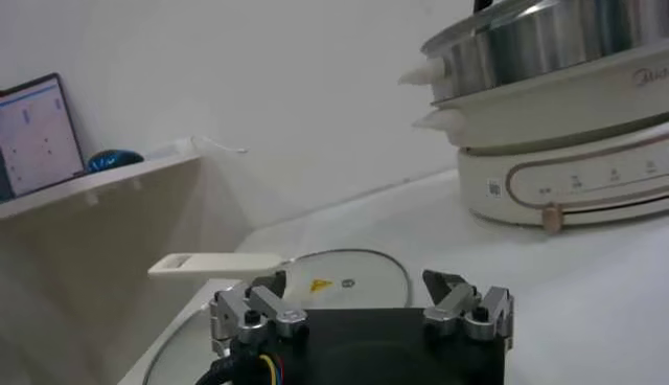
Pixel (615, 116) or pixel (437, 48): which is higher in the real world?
pixel (437, 48)

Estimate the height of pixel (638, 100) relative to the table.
11.6 cm

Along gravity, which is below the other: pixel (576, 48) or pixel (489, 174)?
pixel (489, 174)

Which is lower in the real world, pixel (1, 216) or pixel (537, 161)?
pixel (537, 161)

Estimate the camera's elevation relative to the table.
18.2 cm

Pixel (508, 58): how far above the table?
18.3 cm

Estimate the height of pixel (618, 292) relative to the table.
0.0 cm

